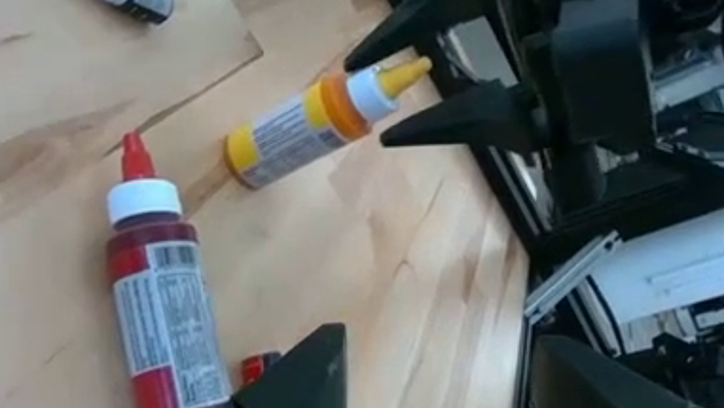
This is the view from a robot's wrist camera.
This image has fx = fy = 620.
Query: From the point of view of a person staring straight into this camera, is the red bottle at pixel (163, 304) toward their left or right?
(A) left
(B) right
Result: B
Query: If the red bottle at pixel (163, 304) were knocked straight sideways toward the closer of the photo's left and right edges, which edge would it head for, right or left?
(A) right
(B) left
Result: B
